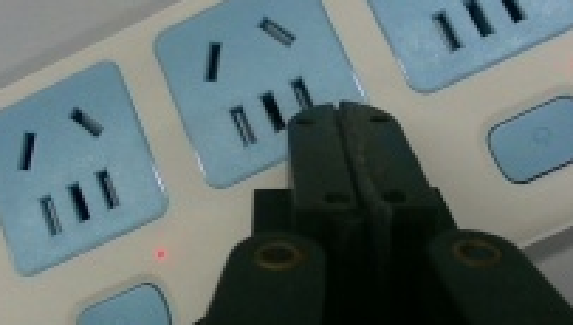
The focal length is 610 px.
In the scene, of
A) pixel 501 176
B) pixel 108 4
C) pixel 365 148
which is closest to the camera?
pixel 365 148

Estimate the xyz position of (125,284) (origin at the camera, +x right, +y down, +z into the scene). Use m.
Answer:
(-0.030, 0.023, 0.117)

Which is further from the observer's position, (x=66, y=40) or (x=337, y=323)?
(x=66, y=40)

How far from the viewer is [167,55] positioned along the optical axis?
0.12 m

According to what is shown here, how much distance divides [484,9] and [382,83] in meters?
0.02

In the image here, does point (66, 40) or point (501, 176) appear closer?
point (501, 176)

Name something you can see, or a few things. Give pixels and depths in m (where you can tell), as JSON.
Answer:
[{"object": "white power strip", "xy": [283, 125]}, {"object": "blue buttons", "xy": [540, 139], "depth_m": 0.107}]

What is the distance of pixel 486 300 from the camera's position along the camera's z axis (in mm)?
63

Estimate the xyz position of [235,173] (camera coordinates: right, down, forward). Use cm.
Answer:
(-1.0, 0.2, 11.5)

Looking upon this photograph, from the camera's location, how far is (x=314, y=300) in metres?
0.06

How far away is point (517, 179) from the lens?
107 millimetres

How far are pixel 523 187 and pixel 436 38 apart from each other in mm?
31

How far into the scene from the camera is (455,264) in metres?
0.07

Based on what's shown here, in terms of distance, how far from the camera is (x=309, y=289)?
0.215 feet

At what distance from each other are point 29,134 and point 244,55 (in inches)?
1.83

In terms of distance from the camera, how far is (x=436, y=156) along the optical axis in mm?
110

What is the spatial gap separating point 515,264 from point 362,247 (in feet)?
0.06

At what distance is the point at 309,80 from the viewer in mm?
115
